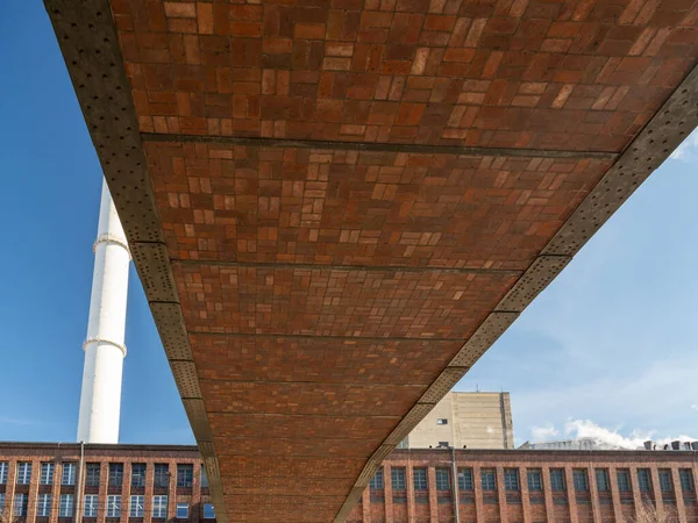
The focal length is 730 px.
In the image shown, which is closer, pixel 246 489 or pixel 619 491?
pixel 246 489

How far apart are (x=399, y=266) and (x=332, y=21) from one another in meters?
3.36

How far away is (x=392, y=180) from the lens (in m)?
5.41

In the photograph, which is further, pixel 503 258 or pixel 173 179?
pixel 503 258

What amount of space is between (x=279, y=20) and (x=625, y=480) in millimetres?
50340

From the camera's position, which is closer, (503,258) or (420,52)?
(420,52)

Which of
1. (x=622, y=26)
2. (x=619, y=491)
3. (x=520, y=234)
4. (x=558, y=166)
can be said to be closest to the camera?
(x=622, y=26)

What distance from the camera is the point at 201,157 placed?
5.09 meters

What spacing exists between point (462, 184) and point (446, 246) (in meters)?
1.17

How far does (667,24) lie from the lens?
394cm

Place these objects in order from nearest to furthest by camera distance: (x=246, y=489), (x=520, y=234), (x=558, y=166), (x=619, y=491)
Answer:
(x=558, y=166) → (x=520, y=234) → (x=246, y=489) → (x=619, y=491)

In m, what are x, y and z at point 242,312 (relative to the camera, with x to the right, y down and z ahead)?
(-1.19, 0.57, 8.10)

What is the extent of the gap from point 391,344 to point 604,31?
5808 millimetres

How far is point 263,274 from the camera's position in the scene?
7.06m

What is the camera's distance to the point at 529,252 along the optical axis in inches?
263

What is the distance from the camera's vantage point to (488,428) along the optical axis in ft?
260

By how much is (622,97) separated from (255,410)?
9.37 metres

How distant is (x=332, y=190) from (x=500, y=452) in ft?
147

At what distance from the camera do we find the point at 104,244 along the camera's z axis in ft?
204

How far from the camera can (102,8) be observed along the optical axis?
380cm

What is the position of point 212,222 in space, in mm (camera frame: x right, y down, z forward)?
(-1136, -324, 6023)

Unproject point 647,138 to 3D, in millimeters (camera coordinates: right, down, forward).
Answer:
(2008, -826, 4879)

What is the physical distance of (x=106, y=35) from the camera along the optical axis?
3.97 metres
